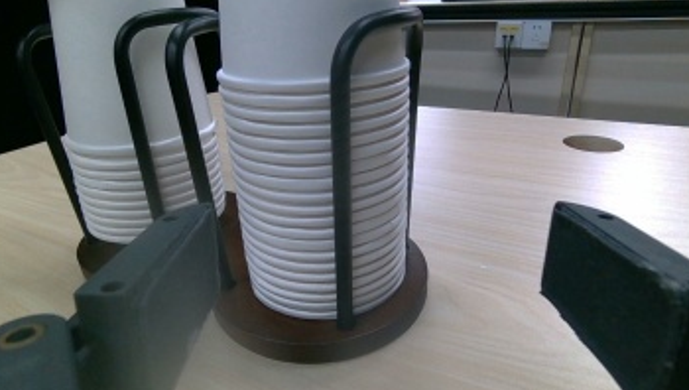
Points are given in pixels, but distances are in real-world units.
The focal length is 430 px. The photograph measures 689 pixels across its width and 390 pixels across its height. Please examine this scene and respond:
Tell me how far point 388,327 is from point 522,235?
0.121 m

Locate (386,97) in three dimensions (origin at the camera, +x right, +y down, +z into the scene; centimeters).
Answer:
(1.5, -3.4, 15.2)

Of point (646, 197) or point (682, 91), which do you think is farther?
point (682, 91)

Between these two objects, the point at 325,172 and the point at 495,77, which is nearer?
the point at 325,172

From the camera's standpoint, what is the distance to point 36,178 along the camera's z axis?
38.5 centimetres

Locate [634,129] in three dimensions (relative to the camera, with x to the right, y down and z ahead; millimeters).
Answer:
(289, -66, 424)

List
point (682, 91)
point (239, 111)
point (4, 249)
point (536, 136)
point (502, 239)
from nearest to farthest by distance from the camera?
point (239, 111) → point (502, 239) → point (4, 249) → point (536, 136) → point (682, 91)

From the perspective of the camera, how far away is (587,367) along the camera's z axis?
16.4 cm

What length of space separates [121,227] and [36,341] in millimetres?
169

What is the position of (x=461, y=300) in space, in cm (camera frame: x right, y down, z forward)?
(5.6, 5.0, 20.4)

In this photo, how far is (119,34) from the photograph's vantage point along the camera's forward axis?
0.176 m

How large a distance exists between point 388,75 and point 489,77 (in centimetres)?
157.9

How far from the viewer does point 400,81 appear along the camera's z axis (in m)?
0.157

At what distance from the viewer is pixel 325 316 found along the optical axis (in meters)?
0.177

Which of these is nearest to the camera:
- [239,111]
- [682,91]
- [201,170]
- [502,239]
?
[239,111]

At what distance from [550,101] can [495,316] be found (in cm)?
153.6

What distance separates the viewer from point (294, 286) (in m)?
0.172

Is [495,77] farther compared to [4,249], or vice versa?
[495,77]

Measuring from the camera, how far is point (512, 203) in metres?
0.292

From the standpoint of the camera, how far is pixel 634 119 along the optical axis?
141.8 centimetres

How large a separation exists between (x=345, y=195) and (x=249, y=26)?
0.208ft

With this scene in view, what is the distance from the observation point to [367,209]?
0.163m

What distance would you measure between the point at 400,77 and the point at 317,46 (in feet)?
0.114
